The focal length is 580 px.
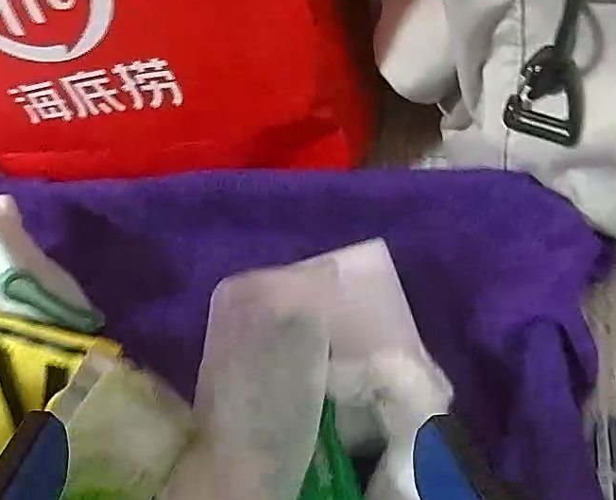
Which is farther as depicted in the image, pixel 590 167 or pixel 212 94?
pixel 212 94

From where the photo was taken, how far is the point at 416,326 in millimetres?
217

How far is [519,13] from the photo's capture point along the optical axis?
0.669 feet

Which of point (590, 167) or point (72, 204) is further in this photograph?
point (72, 204)

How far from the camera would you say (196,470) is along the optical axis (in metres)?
0.215

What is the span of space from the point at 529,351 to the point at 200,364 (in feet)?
0.438

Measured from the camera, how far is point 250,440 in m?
0.203

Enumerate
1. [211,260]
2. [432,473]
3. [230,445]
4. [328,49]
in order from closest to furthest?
[432,473] < [230,445] < [328,49] < [211,260]

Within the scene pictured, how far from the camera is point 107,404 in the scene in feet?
0.651

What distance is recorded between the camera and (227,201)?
0.914ft

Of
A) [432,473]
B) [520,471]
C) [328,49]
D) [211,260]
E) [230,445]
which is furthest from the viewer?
[211,260]

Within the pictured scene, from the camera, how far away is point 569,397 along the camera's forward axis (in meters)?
0.188

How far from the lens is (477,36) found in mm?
221

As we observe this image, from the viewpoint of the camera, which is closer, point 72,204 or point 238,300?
point 238,300

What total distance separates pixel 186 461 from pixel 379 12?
22.7 cm

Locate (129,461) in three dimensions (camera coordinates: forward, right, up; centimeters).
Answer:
(20.5, -6.7, -8.1)

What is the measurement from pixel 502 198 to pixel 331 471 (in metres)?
0.129

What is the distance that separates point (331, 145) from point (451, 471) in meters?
0.193

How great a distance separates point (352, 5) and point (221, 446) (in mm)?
203

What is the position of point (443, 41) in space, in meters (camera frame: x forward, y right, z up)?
(0.234, 0.059, 0.089)

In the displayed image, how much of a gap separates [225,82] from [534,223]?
0.463 ft

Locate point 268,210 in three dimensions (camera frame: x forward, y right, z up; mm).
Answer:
(275, -18, 19)

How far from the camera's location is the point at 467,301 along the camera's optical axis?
0.234 metres
